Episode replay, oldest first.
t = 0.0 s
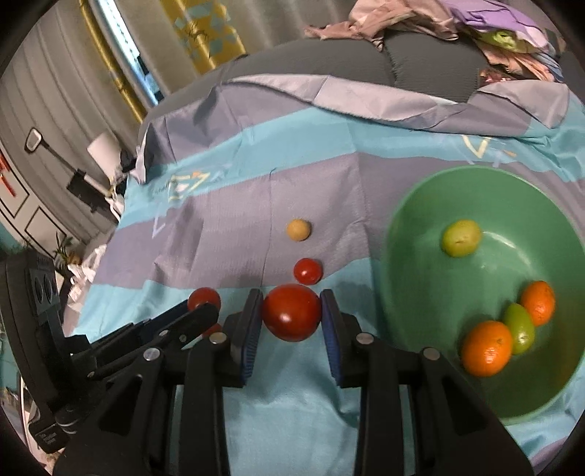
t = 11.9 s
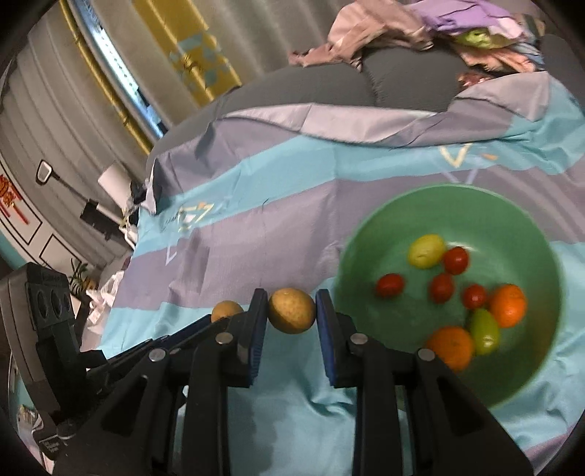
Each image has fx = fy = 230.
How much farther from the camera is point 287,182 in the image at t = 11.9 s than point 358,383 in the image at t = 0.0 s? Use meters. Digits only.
0.373
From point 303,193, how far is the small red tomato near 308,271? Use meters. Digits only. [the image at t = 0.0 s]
0.116
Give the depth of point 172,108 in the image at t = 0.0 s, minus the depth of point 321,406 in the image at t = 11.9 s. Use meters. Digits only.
0.332
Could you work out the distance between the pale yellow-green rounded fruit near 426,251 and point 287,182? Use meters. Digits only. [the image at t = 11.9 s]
0.306
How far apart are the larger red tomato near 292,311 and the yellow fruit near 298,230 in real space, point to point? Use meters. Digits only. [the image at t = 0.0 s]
0.155
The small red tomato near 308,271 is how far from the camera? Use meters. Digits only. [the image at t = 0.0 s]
0.211
